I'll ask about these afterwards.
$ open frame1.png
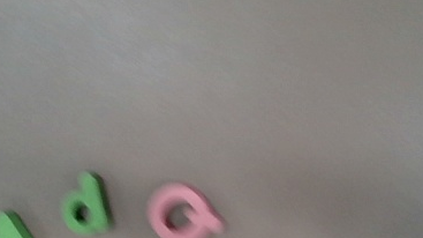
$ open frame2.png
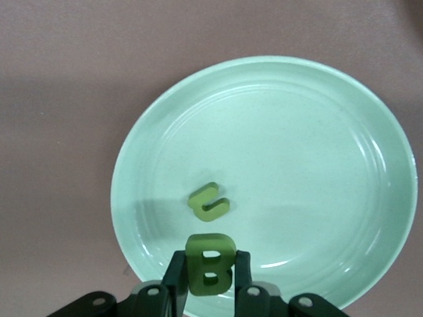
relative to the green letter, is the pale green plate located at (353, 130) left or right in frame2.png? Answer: right
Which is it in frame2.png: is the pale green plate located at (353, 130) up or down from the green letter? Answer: up
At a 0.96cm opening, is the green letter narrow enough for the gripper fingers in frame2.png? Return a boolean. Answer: False
